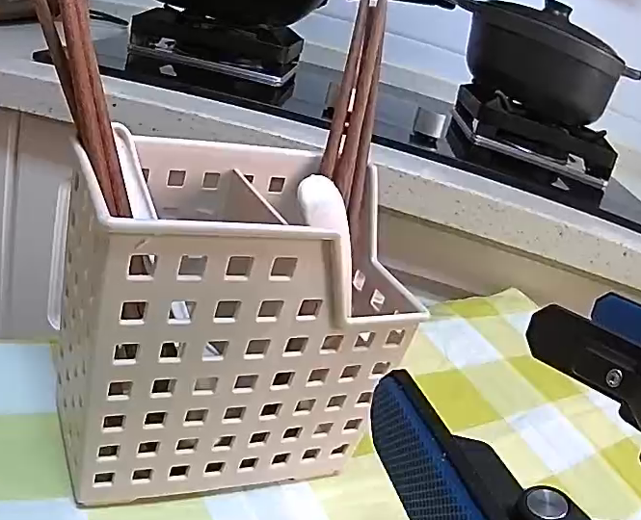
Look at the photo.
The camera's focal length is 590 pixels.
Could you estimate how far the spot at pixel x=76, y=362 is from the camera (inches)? 8.7 in
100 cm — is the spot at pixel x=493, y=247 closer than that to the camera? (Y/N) Y
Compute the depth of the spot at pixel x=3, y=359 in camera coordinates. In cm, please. 29.7 cm
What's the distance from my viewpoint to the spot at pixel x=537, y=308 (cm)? 57.6 cm
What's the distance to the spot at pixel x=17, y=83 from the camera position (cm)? 51.7 cm
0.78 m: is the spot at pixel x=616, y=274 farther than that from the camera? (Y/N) N
